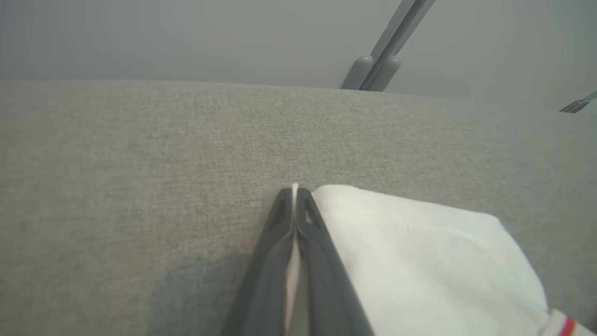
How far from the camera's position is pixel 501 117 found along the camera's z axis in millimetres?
232

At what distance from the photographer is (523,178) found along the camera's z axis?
0.585 ft

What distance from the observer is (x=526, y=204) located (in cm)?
16.0

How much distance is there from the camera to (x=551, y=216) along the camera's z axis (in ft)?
0.527

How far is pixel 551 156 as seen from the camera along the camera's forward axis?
0.718 ft

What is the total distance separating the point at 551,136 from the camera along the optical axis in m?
0.245

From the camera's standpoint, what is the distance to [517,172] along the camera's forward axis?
0.181 meters
